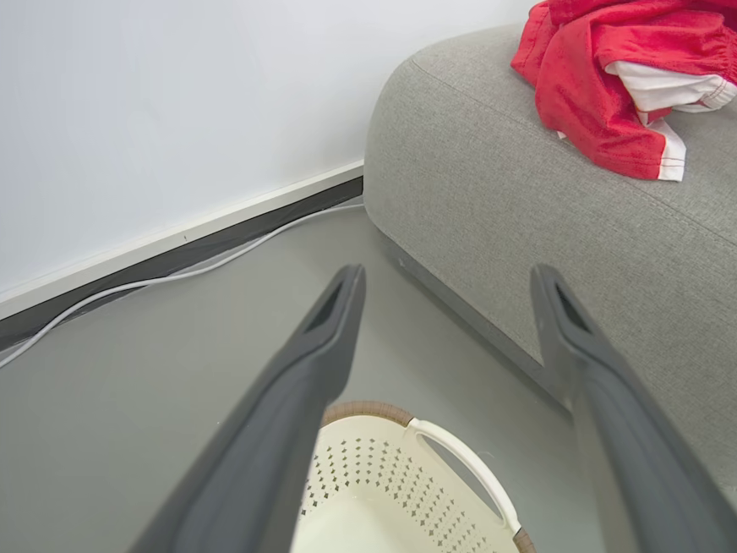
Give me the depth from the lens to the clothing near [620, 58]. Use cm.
23.9 cm
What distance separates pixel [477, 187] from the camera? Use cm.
36.9 cm
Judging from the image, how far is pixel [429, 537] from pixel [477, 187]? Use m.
0.320 m
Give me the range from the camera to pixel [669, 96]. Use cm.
25.0 cm
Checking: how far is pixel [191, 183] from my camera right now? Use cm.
52.9 cm
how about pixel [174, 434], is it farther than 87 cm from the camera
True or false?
False
